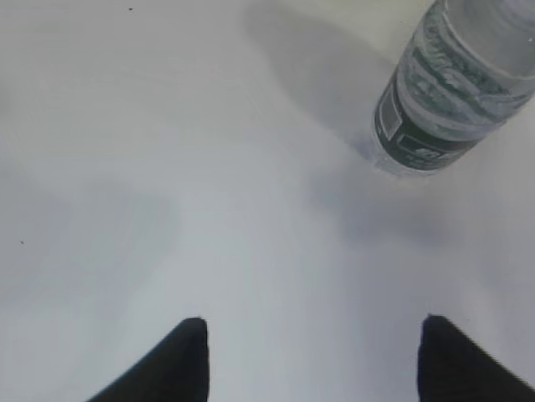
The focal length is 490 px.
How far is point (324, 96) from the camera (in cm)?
30.4
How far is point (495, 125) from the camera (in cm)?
21.1
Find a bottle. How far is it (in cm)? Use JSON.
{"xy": [478, 57], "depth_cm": 18.0}
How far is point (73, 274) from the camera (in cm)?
28.0
